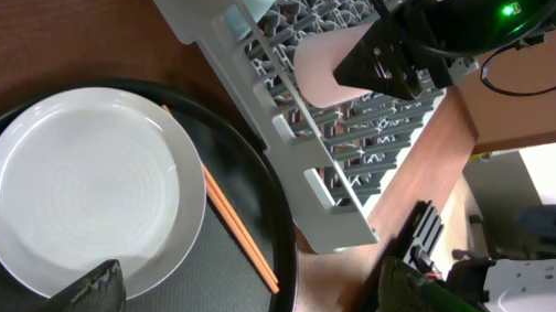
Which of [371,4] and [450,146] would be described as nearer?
[371,4]

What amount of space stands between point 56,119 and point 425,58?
303 mm

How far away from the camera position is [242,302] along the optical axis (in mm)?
393

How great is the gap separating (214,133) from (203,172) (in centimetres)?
5.6

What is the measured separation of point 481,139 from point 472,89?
5.09 inches

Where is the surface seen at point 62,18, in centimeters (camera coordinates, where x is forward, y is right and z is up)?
(32.3, -20.5, 13.1)

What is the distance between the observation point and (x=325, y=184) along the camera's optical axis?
0.416 metres

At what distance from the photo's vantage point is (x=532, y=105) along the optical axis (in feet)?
2.564

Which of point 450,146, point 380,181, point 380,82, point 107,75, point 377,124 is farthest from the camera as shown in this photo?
point 450,146

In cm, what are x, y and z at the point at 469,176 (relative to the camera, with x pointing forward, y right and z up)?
(241.7, 124.6, -13.6)

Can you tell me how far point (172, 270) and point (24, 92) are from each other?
206 mm

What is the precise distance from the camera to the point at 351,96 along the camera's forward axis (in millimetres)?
355

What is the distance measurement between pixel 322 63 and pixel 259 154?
0.425 ft

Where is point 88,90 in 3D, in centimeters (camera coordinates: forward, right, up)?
(30.6, -16.8, 5.8)

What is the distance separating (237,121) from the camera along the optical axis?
0.428 meters

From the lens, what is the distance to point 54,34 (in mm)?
317

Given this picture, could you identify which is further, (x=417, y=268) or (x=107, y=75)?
(x=417, y=268)

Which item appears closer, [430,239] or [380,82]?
[380,82]

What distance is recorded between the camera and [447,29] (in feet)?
0.861

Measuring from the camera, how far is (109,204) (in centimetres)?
32.0

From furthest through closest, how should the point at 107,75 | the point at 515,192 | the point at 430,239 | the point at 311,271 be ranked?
1. the point at 515,192
2. the point at 430,239
3. the point at 311,271
4. the point at 107,75

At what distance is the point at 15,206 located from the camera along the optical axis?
10.67 inches

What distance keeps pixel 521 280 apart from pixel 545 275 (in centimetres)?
2.4
